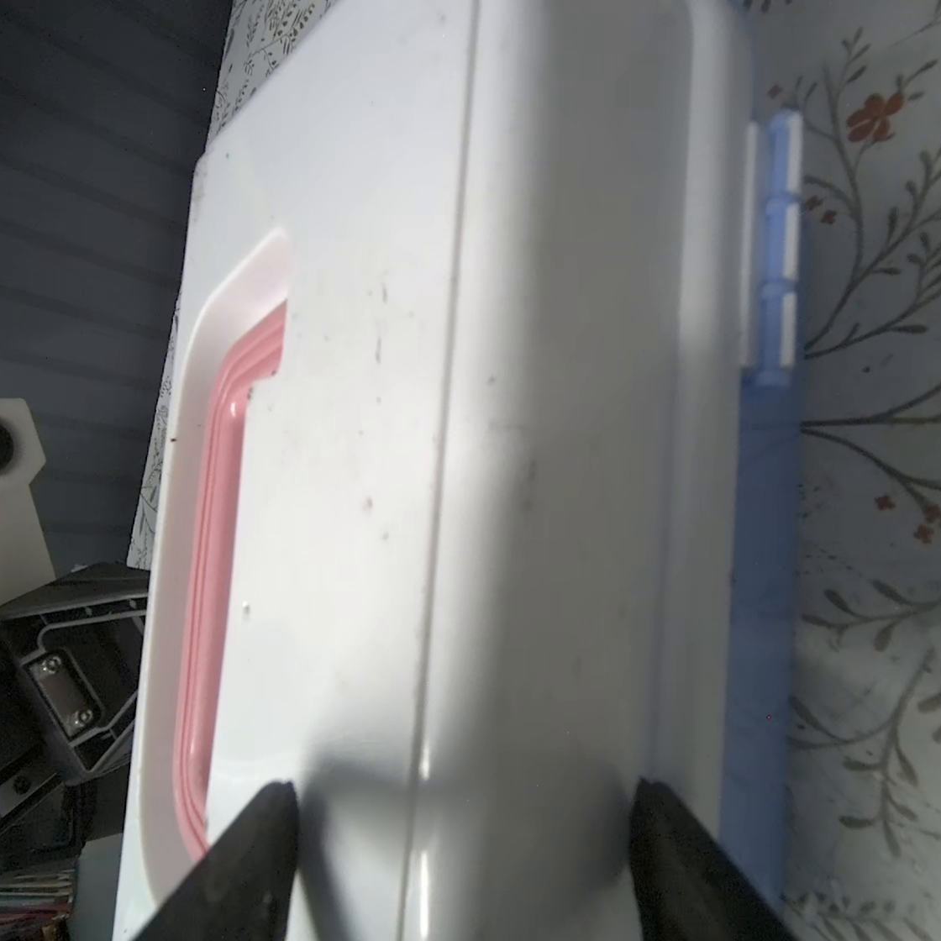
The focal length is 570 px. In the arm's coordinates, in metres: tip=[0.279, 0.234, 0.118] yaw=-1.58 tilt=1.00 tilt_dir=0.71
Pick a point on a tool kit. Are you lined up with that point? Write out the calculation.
Tool kit: pixel (476, 438)
Going straight down, the gripper lands at: (462, 814)
Error right in the picture ≈ 0.024 m
Error up in the picture ≈ 0.052 m
Picture right, in the arm's axes = (cos(yaw), sin(yaw)) = (cos(-1.58), sin(-1.58)) = (-0.009, -1.000)
Picture up, in the arm's axes = (-sin(yaw), cos(yaw)) = (1.000, -0.009)
Move = error right × picture right + error up × picture up = 0.024 × (-0.009, -1.000) + 0.052 × (1.000, -0.009) = (0.052, -0.024) m
Goal = tip + move = (0.279, 0.234) + (0.052, -0.024) = (0.331, 0.210) m
Length of the move = √(0.052² + (-0.024)²) = 0.057 m
Lined up (within 0.02 m)? 0.057 ≥ 0.02, so no
